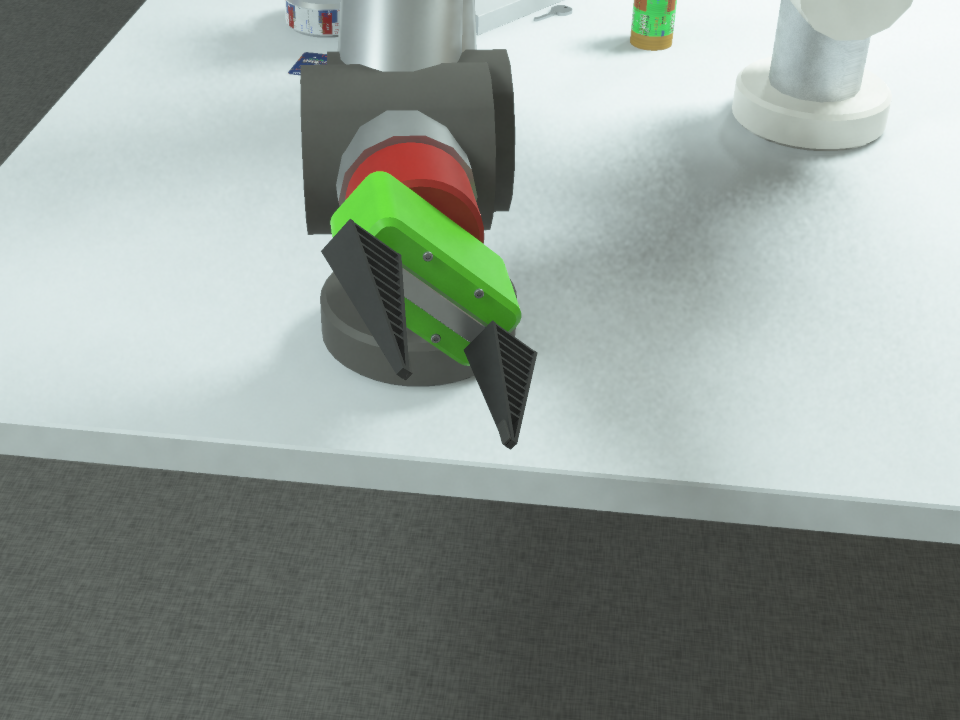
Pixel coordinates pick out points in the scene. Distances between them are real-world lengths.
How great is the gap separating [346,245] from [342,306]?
27.3 centimetres

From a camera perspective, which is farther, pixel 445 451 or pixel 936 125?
pixel 936 125

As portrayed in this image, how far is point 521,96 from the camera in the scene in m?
1.257

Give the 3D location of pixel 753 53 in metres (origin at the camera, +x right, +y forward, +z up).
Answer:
(0.276, 1.354, 0.309)

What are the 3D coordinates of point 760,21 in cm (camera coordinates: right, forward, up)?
(29.8, 142.6, 35.9)

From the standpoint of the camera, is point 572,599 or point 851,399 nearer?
point 851,399

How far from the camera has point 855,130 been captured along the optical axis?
3.833 ft

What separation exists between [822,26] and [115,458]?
67.3 centimetres

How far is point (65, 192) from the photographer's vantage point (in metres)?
1.085

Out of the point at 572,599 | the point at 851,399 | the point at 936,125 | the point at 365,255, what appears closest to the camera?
the point at 365,255

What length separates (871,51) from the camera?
136.6cm

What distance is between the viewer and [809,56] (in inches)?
45.61

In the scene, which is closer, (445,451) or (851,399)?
(445,451)

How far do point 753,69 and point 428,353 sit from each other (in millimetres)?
536

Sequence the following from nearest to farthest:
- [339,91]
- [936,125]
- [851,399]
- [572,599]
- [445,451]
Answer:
[339,91], [445,451], [851,399], [936,125], [572,599]

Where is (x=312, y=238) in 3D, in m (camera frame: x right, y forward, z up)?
(-0.129, 1.035, 0.094)

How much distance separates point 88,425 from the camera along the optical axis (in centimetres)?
84.1

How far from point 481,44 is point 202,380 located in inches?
23.90

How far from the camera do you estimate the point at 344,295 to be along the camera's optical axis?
0.906 meters

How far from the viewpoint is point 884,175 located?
3.753ft

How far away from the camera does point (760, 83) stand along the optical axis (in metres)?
1.208

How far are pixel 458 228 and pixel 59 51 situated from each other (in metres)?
2.672

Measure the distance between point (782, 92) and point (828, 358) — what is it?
14.20 inches
